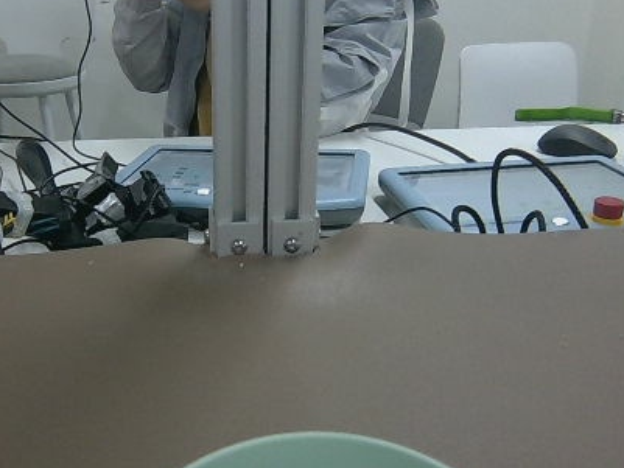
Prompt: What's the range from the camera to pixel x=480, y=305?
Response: The camera sees pixel x=480, y=305 at a depth of 16.2 inches.

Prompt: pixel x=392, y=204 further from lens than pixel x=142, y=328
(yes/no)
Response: Yes

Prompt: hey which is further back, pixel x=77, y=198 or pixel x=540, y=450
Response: Comparing pixel x=540, y=450 and pixel x=77, y=198, the more distant object is pixel x=77, y=198.

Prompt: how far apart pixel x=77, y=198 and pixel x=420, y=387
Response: The vector from pixel x=77, y=198 to pixel x=420, y=387 has a length of 19.9 inches.

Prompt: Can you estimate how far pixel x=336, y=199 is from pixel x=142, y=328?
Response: The Euclidean distance from pixel x=142, y=328 to pixel x=336, y=199 measures 17.7 inches.

